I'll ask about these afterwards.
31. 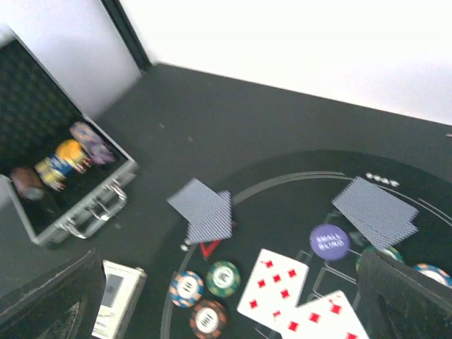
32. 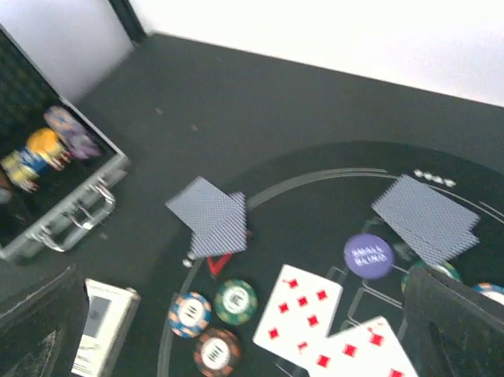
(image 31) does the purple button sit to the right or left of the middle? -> Right.
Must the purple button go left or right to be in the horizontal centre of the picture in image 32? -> Left.
